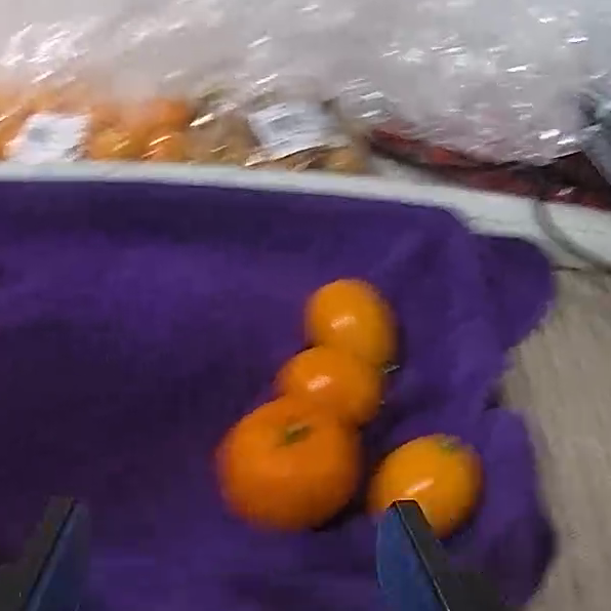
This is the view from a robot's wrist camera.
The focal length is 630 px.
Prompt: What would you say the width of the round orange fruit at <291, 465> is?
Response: 5 centimetres.

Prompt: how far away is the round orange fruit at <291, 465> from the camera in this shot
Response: 19 centimetres.

